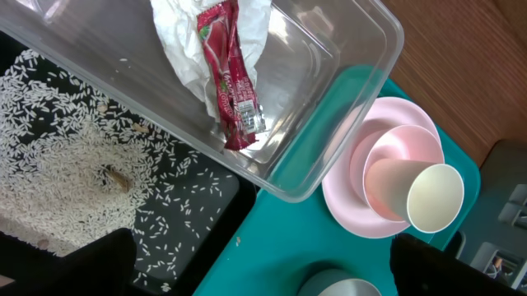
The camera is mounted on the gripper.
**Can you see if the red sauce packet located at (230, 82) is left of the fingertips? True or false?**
true

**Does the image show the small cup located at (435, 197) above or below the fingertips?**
above

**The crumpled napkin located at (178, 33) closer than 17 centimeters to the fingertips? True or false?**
false

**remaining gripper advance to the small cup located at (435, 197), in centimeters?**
17.1 centimeters

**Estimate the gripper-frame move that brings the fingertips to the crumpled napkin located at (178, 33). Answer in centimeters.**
7.9 centimeters to the left, 6.0 centimeters up and 19.5 centimeters forward

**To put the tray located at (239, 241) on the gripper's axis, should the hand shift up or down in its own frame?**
down

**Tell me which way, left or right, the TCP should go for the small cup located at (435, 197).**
right

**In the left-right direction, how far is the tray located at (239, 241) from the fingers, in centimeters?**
3.1 centimeters to the left

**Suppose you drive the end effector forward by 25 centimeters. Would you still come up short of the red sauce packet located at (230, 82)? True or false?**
false

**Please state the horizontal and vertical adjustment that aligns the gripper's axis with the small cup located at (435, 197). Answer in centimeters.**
19.0 centimeters to the right and 10.7 centimeters down

